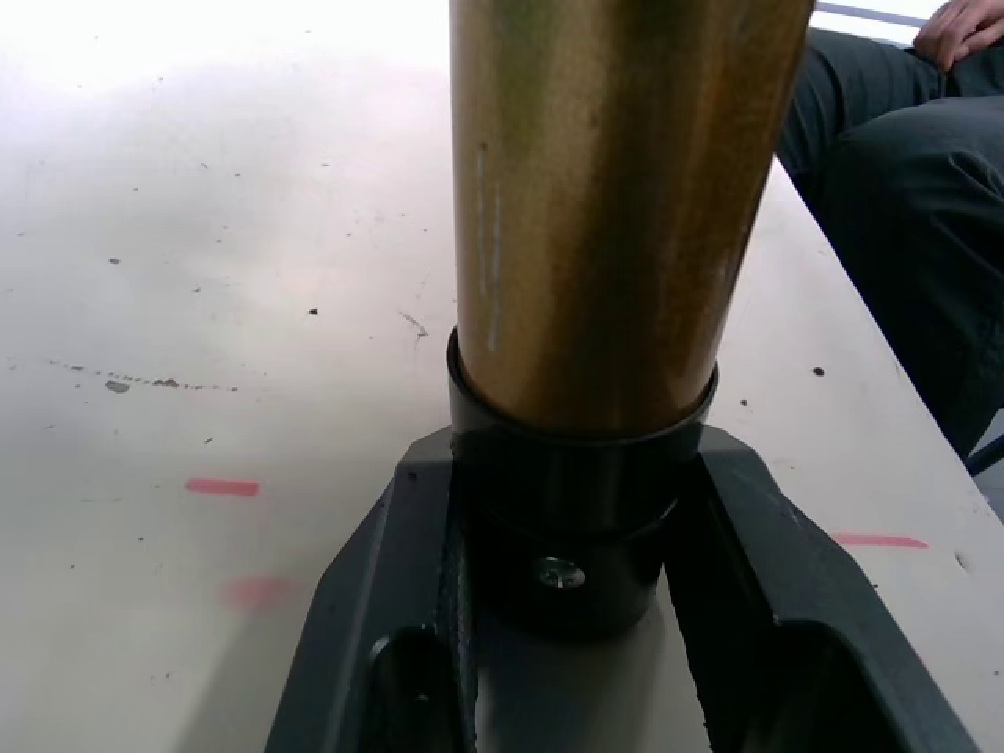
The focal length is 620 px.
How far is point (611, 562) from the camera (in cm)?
7.3
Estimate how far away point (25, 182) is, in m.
0.153
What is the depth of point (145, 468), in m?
0.102
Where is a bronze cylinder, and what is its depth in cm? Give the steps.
Pixel: (615, 330)
Endpoints: (457, 218), (752, 218)
Apparent size = 752 − 457 = 295 px
Physical size ≈ 2.7 cm
Depth = focal length × physical size ÷ apparent size = 620 × 2.7 ÷ 295 = 5.7 cm
